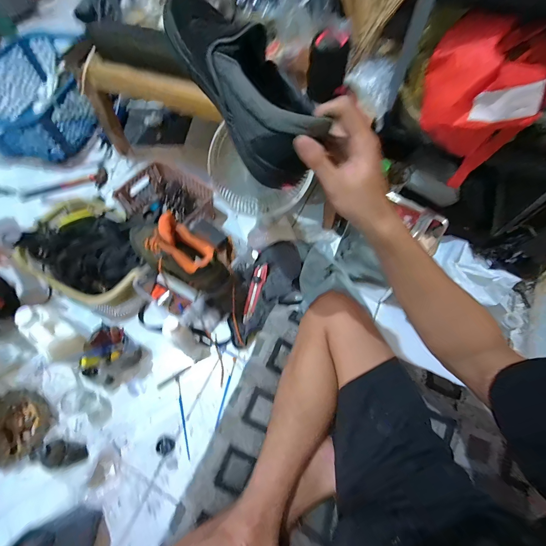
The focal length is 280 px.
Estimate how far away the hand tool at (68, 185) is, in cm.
91.0
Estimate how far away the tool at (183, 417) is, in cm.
61.7
